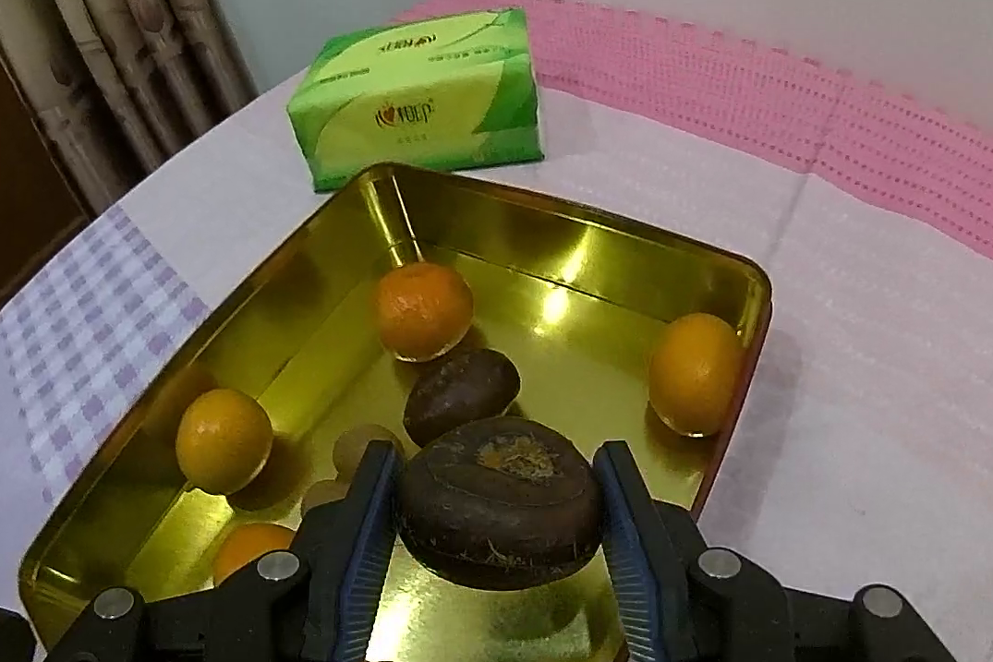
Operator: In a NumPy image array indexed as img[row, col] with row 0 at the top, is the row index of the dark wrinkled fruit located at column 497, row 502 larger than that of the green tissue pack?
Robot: yes
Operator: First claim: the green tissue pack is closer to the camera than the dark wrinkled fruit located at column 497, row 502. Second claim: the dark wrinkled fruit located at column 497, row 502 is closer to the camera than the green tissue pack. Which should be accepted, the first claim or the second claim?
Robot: the second claim
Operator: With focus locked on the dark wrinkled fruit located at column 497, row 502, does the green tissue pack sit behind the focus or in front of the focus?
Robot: behind the focus
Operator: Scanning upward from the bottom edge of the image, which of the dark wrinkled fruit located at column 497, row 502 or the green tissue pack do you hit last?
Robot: the green tissue pack
